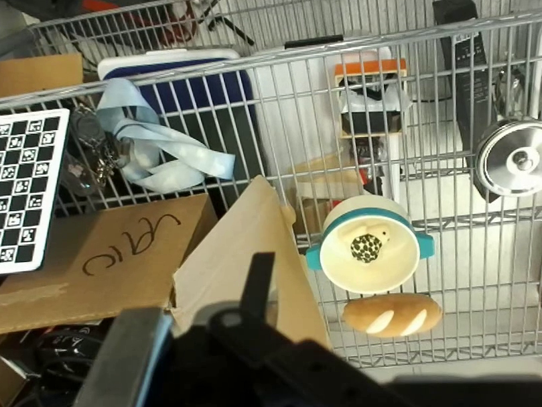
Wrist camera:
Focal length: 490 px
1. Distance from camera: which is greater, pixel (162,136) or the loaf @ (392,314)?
loaf @ (392,314)
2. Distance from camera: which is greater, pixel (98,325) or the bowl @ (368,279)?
bowl @ (368,279)
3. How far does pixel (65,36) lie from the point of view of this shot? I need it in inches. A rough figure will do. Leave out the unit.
49
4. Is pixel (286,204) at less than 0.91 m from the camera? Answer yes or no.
yes
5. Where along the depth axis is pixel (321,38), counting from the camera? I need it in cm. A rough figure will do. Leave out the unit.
105
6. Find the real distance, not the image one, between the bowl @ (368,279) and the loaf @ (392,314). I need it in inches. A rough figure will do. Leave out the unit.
4
